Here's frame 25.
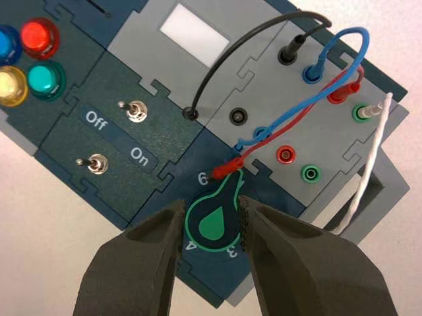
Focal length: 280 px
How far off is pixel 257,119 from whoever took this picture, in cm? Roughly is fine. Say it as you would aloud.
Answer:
Twenty-one centimetres.
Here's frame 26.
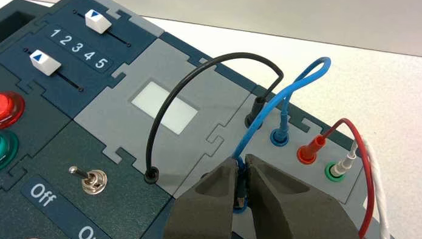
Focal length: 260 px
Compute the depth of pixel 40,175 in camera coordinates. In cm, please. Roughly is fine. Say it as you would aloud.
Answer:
Nineteen centimetres.
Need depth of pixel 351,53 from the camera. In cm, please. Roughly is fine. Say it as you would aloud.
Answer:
Thirty-three centimetres.
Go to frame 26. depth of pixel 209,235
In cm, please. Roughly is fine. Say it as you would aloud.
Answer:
Seven centimetres.
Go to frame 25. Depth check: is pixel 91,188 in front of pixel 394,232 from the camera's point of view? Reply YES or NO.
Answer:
YES.
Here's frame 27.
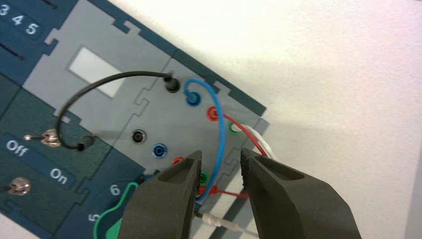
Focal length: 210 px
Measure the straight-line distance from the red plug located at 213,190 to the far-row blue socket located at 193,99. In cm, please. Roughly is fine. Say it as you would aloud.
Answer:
Nine centimetres.
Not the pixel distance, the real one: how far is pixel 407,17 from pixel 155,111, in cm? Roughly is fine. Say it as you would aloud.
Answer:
Thirty-five centimetres.
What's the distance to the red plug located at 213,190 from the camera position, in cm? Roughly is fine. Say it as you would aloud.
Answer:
Nineteen centimetres.
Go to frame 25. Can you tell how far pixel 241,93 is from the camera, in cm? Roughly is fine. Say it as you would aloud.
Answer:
Twenty-one centimetres.
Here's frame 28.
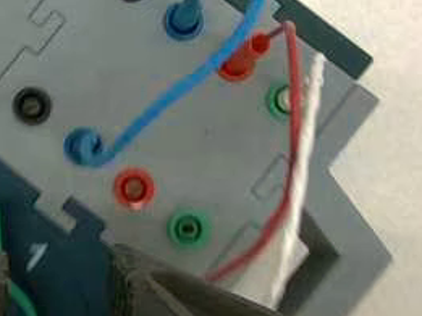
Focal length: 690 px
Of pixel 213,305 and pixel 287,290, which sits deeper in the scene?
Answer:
Pixel 287,290.
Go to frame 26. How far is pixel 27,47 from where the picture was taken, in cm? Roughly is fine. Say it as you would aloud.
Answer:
Twenty-three centimetres.
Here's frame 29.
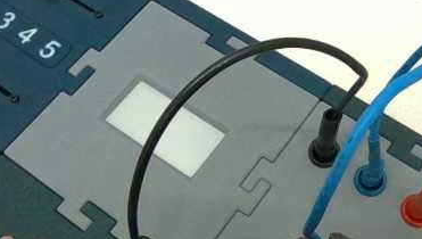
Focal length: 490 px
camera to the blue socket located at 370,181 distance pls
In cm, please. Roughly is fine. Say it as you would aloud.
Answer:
Nineteen centimetres.
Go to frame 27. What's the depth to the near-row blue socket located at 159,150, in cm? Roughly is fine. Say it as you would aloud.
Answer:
Nineteen centimetres.
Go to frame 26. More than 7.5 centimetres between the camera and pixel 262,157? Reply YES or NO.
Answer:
YES.
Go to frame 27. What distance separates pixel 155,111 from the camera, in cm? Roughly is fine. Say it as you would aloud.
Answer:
Nineteen centimetres.
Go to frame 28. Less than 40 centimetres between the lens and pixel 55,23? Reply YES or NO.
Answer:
YES.
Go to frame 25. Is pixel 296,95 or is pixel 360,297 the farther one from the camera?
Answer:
Pixel 296,95.
